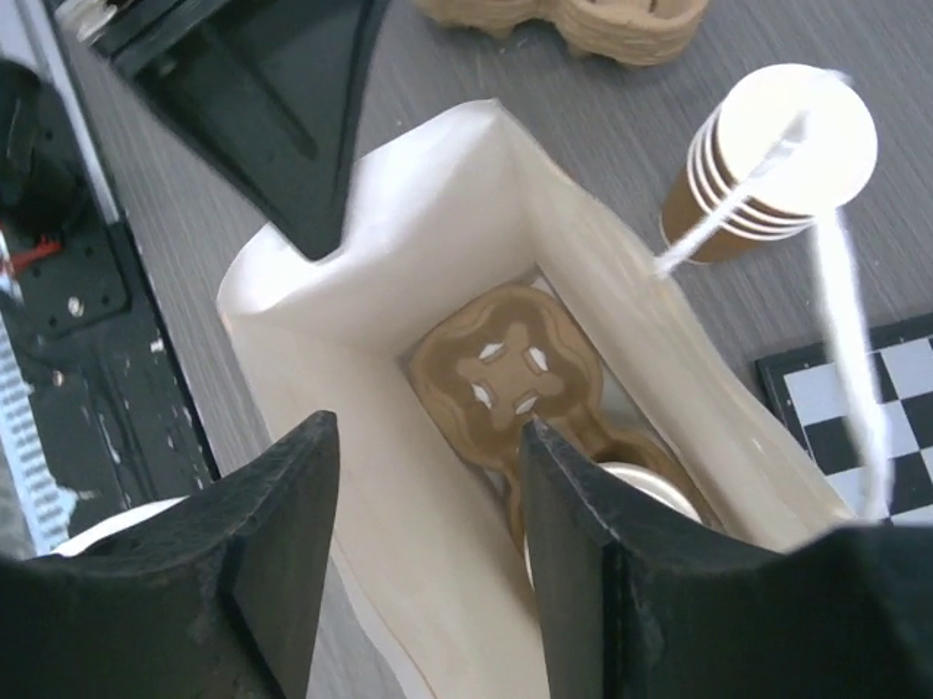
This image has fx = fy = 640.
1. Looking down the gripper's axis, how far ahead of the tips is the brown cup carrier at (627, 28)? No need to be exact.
36 cm.
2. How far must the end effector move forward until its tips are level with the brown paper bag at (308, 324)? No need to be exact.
9 cm.
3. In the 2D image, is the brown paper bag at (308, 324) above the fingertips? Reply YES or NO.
YES.
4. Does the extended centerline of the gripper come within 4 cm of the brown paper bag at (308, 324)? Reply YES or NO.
NO.
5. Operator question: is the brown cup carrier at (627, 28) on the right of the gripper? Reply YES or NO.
YES.
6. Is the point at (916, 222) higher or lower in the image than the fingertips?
Higher.
